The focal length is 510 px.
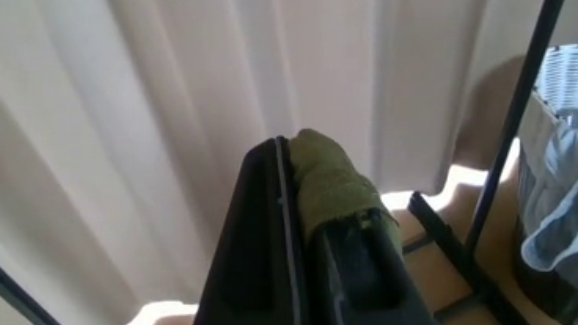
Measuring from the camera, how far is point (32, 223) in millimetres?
743

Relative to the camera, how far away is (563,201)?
731 mm

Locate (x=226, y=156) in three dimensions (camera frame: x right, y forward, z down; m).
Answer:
(-0.105, 0.840, -0.011)

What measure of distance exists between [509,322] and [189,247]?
0.664m

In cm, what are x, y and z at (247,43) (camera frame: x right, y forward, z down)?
(-5.5, 65.7, -15.3)

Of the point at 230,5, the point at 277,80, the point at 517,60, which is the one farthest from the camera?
the point at 517,60

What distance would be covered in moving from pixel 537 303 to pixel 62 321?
931 millimetres

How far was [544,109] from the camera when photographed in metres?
0.828

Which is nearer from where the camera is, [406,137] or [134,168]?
[134,168]

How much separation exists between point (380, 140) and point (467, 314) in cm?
41.5

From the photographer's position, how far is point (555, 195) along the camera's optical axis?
761mm

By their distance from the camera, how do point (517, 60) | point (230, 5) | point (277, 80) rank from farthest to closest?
point (517, 60), point (277, 80), point (230, 5)

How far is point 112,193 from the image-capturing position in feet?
2.646

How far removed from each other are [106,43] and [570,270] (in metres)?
0.842

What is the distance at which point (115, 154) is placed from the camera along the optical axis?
0.710 metres

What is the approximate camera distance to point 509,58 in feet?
3.237

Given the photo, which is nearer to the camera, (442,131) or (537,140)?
(537,140)

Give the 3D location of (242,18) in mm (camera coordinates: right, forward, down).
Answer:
(-58, 625, -176)

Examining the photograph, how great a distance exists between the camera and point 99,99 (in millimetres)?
588

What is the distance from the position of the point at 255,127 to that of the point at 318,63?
134mm

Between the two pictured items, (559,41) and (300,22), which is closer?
(300,22)

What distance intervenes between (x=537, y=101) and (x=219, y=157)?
51.5 centimetres

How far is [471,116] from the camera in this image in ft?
3.562
